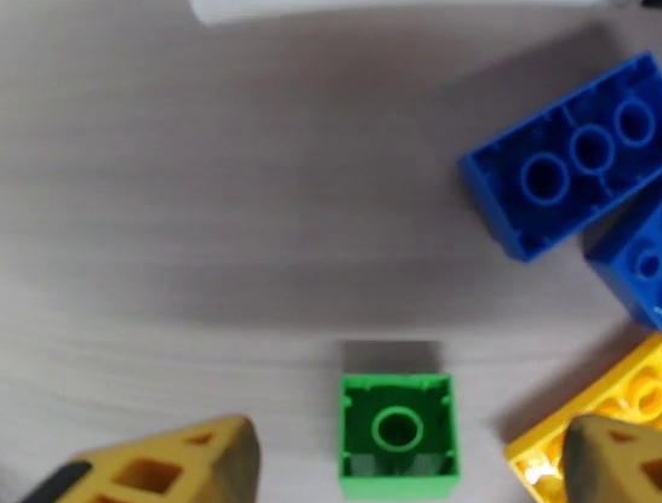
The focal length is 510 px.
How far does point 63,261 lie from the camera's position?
0.155 metres

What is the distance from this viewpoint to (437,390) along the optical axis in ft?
0.448

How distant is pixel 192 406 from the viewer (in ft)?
0.507

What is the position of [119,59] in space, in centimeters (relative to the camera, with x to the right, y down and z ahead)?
(-7.2, -6.1, 14.9)

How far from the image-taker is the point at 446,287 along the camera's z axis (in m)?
0.146

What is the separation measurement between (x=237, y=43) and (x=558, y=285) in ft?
0.404

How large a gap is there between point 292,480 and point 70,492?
0.342 feet

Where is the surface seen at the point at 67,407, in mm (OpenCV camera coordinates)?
(-98, 59, 159)

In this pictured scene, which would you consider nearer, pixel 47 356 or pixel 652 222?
pixel 652 222

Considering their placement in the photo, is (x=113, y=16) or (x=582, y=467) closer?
(x=582, y=467)

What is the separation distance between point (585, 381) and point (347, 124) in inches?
4.33

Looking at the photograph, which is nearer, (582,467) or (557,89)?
(582,467)

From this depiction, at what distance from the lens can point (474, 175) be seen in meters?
0.125

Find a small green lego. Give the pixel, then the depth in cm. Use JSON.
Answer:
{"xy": [399, 435], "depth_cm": 13.4}

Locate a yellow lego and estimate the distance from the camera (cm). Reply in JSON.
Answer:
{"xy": [651, 395], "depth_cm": 13.6}

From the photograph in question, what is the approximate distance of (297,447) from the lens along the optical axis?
15.3cm

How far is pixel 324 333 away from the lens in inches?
5.88

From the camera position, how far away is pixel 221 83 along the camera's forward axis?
0.480 ft

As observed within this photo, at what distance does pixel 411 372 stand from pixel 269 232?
0.193 ft
